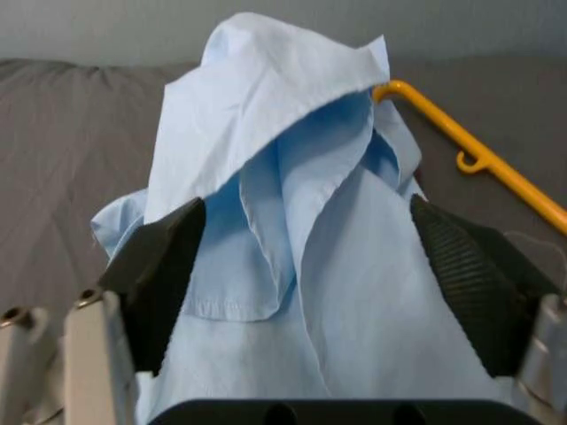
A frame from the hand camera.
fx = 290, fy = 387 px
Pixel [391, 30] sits 367 mm from the camera.
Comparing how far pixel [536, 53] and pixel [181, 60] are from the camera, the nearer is pixel [536, 53].
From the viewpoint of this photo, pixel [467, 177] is 278 mm away.
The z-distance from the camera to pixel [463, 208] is 263 mm.
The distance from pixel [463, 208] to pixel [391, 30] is 204 mm.
